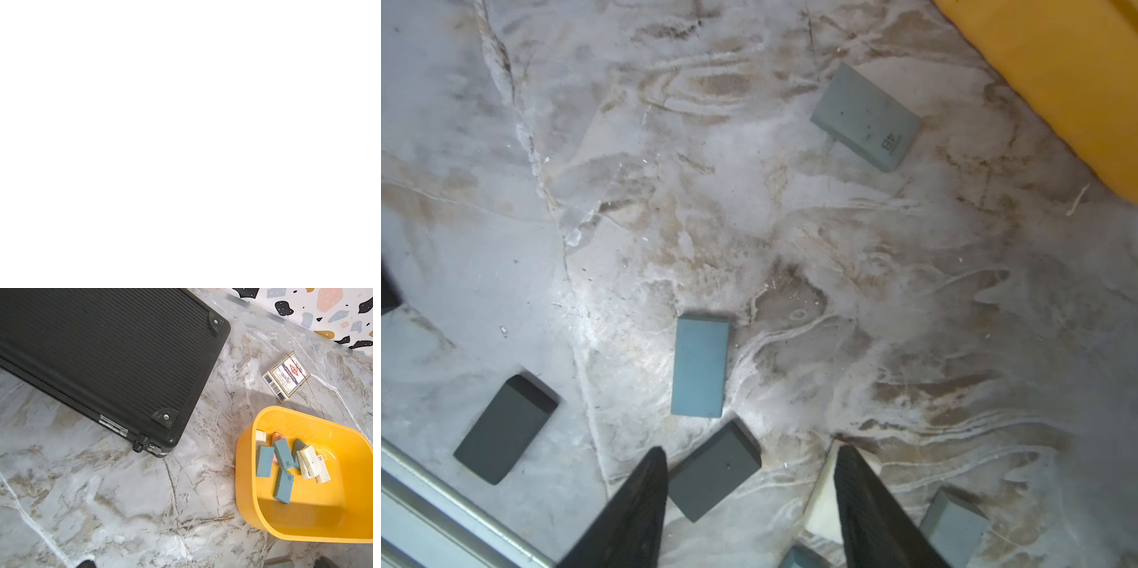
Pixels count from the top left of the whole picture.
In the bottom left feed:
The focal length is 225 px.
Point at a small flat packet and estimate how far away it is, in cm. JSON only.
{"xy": [285, 375], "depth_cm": 40.4}
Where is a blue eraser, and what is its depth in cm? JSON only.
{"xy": [283, 451], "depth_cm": 34.6}
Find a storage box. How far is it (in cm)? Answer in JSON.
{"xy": [367, 477], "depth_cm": 37.2}
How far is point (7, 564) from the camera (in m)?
0.21
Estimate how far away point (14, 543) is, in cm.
21.8
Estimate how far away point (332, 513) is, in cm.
38.1
